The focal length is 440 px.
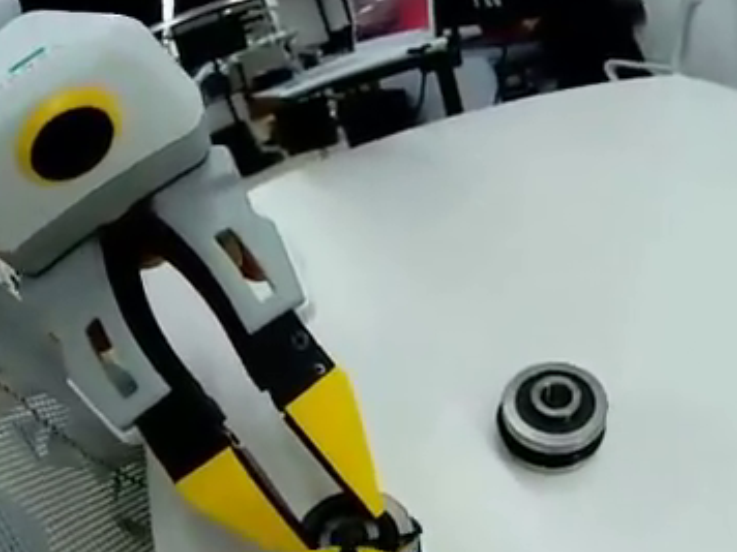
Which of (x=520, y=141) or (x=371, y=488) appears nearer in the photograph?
(x=371, y=488)

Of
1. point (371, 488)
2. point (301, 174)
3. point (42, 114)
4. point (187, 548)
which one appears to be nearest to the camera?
point (42, 114)

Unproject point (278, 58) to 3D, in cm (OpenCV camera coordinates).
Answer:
(-85.2, -218.0, 390.9)

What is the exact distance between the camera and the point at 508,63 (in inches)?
74.19

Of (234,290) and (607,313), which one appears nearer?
(234,290)

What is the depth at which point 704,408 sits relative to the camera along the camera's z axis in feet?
0.470

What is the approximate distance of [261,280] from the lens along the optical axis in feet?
0.442

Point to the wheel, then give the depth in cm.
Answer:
[359,524], 12.4 cm

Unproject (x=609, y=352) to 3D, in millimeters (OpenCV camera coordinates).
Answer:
(116, 33, 185)

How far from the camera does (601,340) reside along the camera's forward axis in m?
0.193

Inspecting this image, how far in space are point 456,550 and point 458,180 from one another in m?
0.333

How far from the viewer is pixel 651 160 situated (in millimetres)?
367

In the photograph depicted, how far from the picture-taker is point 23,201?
0.087 m

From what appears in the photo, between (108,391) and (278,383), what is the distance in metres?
0.052

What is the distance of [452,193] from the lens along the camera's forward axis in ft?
1.238

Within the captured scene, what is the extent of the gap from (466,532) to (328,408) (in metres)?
0.070

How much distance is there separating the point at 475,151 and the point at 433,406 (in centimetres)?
35.0

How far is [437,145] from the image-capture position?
0.514 m
